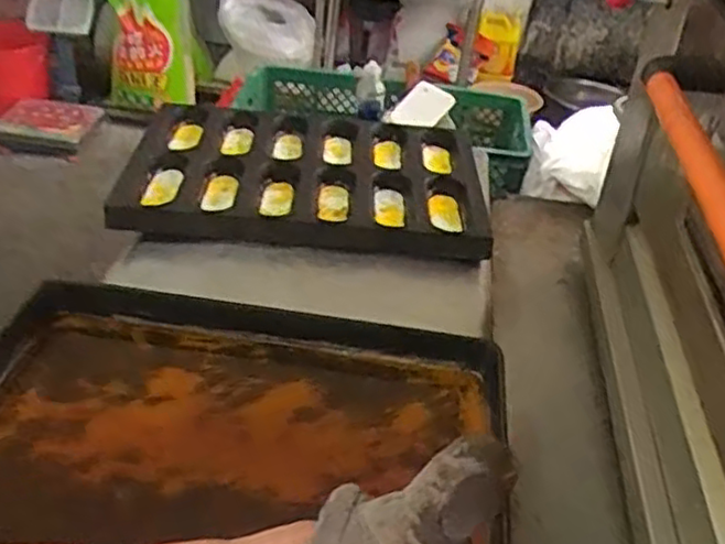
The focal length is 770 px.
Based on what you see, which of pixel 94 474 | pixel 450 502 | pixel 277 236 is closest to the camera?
pixel 450 502

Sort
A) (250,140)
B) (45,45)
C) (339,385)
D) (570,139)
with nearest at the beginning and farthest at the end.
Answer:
(339,385), (250,140), (570,139), (45,45)

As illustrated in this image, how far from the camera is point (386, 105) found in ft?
6.03

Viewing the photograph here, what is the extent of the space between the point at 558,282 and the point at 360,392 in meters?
0.48

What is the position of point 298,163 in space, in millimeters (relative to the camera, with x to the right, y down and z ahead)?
(-114, -193, 1360)

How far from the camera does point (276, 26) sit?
266.2 centimetres

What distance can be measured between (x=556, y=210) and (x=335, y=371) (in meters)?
0.67

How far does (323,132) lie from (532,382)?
66.5 cm

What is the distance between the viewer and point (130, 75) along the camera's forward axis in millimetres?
2660

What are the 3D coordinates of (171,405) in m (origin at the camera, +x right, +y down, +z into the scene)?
(-0.222, 0.155, 0.889)

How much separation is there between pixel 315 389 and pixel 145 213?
401 millimetres

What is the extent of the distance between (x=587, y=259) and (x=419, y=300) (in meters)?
0.33

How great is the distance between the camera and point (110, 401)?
88.9 centimetres

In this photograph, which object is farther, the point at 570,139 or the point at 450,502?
the point at 570,139

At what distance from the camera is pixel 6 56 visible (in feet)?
7.71

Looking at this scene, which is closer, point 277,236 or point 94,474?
point 94,474

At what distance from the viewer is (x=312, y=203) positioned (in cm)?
125.6

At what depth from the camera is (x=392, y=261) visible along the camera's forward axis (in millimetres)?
1206

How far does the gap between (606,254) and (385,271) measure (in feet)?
1.16

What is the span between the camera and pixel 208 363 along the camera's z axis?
1.00m

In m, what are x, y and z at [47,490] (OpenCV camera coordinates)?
(-0.326, 0.227, 0.794)

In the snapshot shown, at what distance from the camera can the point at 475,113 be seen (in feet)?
6.08

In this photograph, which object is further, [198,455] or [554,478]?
[554,478]
